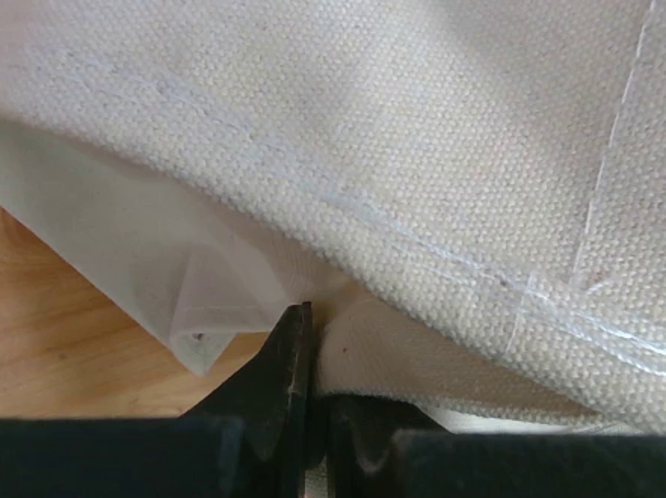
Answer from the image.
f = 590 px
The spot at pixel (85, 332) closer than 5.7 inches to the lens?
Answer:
No
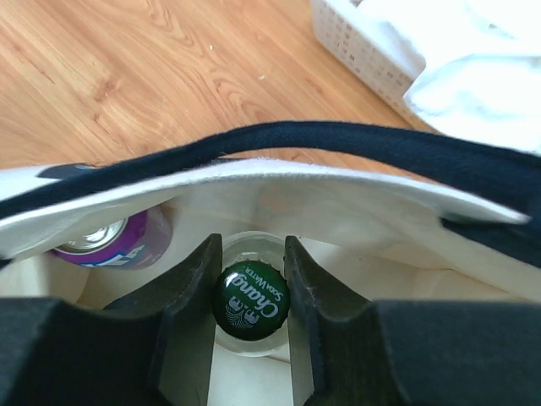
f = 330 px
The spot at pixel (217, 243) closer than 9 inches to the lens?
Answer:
Yes
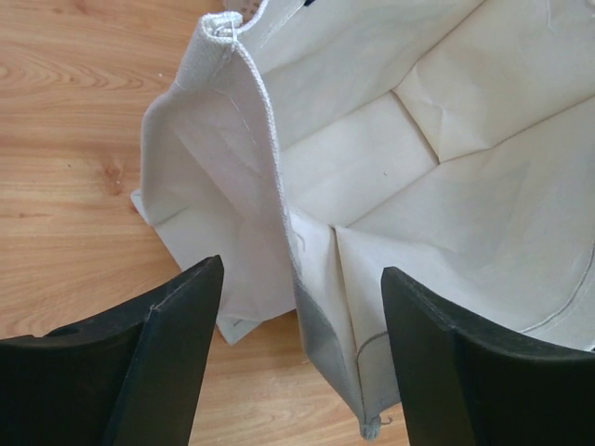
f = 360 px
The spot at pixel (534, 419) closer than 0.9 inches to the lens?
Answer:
No
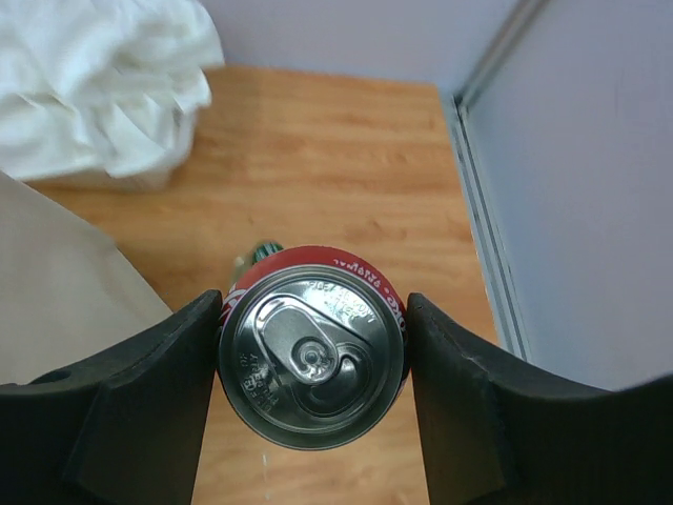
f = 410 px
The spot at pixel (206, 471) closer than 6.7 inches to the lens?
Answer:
No
